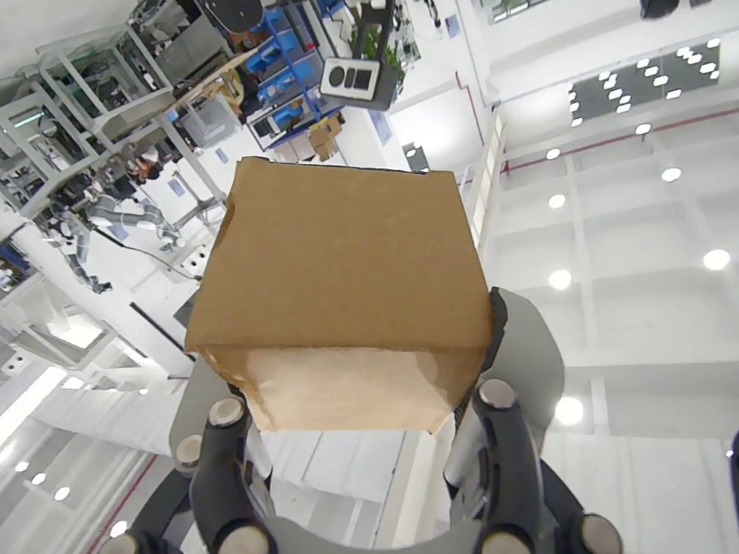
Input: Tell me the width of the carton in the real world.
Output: Roughly 8.0 cm.
